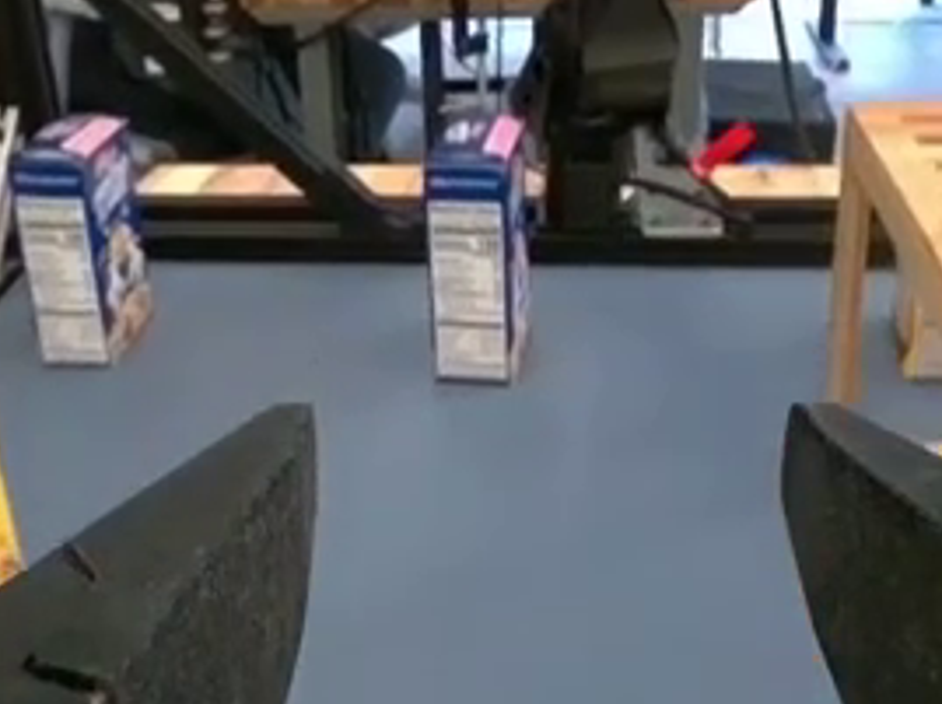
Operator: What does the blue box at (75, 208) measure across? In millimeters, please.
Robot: 64 millimeters, roughly.
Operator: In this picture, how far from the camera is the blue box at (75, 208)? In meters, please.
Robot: Estimated at 0.57 meters.
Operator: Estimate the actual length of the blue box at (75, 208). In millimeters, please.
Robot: I make the blue box at (75, 208) about 127 millimeters.
